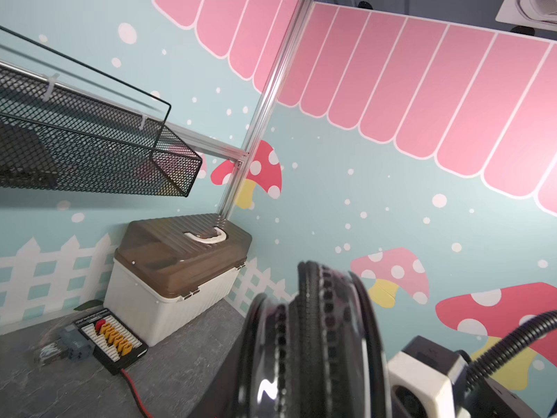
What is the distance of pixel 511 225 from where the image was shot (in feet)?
1.563

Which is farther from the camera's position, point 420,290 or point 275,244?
point 275,244

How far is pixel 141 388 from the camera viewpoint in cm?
47.4

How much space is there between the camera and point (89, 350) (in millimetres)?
488

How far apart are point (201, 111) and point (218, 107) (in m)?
0.055

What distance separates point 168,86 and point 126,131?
136 millimetres

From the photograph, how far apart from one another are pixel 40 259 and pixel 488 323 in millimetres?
954

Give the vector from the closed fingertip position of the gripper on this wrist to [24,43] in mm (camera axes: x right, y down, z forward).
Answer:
(-375, -273, 268)

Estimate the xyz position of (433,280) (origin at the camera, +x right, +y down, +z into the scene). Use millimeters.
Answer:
(383, 164, 548)

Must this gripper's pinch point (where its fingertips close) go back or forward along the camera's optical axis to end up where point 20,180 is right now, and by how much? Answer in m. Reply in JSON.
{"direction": "forward", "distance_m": 0.197}

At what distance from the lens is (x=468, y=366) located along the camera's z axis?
5.74 inches

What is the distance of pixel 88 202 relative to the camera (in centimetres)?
52.6

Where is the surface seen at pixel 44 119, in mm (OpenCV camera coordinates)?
(-363, -132, 394)

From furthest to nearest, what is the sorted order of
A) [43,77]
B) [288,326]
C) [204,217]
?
[204,217]
[43,77]
[288,326]

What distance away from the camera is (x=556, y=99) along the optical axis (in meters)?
0.441

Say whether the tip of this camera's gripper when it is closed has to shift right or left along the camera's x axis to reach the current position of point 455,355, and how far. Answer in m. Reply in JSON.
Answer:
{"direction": "right", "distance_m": 0.099}

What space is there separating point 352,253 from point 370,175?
209 millimetres

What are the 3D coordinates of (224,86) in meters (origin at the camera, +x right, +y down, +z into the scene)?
(-0.148, -0.319, 0.654)

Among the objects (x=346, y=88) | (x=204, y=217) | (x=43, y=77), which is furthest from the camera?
(x=204, y=217)

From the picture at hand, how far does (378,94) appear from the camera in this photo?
0.619m

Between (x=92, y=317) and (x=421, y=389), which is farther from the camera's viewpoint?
(x=92, y=317)

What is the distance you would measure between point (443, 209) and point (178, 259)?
2.039 ft

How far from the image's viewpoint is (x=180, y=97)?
57.4 centimetres

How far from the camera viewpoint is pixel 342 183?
0.665m

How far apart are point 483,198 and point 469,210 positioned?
0.124 ft

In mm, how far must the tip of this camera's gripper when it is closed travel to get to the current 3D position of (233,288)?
802

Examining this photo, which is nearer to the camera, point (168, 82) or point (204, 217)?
point (168, 82)
